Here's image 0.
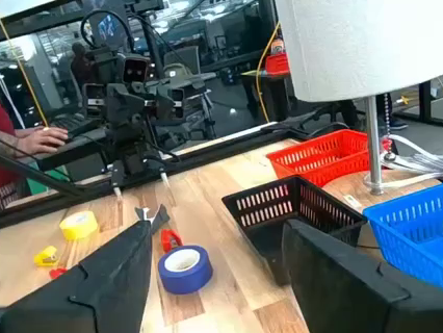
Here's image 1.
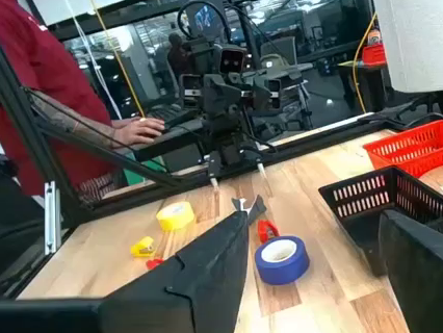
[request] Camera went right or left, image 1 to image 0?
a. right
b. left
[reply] a
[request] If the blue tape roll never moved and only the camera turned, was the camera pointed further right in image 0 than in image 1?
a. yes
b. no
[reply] a
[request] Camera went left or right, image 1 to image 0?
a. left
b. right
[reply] b
